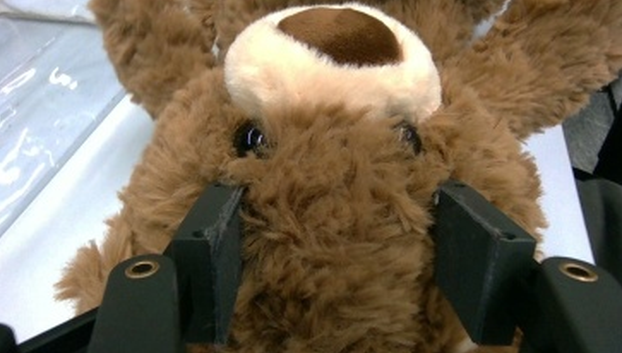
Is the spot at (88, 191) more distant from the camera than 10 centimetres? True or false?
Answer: true
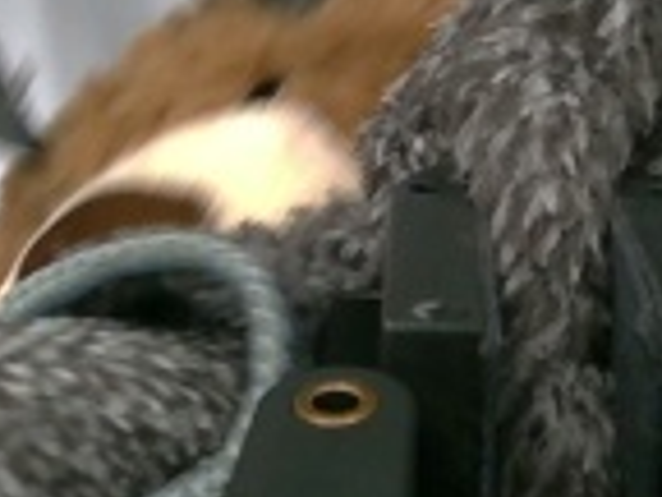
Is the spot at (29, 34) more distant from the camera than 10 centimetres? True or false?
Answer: true
